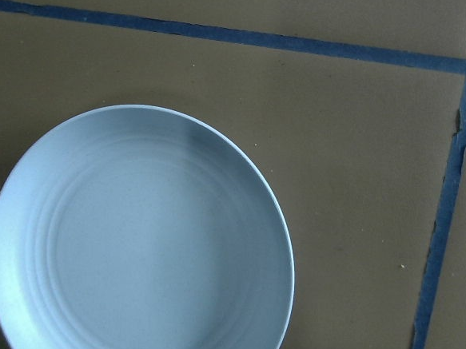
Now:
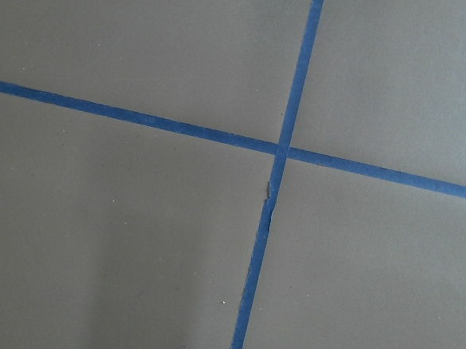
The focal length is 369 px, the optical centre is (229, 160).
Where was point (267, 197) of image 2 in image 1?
[457, 130]
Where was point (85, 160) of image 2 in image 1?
[221, 97]
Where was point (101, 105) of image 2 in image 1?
[236, 31]
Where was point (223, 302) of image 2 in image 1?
[401, 266]
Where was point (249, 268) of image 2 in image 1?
[435, 223]
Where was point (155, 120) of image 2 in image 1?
[304, 42]
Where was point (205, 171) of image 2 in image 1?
[371, 101]
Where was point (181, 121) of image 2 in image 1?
[336, 41]
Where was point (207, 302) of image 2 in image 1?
[380, 266]
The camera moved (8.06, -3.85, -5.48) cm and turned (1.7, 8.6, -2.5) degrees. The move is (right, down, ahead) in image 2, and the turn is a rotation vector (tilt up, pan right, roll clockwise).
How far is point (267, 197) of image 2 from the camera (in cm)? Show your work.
Match in image 1: (457, 130)
Lens distortion: small
Corrected for the turn = (457, 130) rotated by (-1.7, -8.6, 2.5) degrees = (387, 151)
Disparity in x = 387 - 267 = 120 px
Pixels from centre = 387 - 229 = 158 px
Depth = (focal length * move right - pixels from centre * move ahead) / disparity = (369 * 8.06 - 158 * (-5.48)) / 120 = (2974.14 - (-865.84)) / 120 = 3839.98 / 120 = 32.0 cm
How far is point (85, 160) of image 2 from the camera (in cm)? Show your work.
Match in image 1: (221, 97)
Lens distortion: small
Corrected for the turn = (221, 97) rotated by (-1.7, -8.6, 2.5) degrees = (168, 106)
Disparity in x = 168 - 85 = 83 px
Pixels from centre = 168 - 229 = -61 px
Depth = (focal length * move right - pixels from centre * move ahead) / disparity = (369 * 8.06 - (-61) * (-5.48)) / 83 = (2974.14 - 334.28) / 83 = 2639.86 / 83 = 31.8 cm
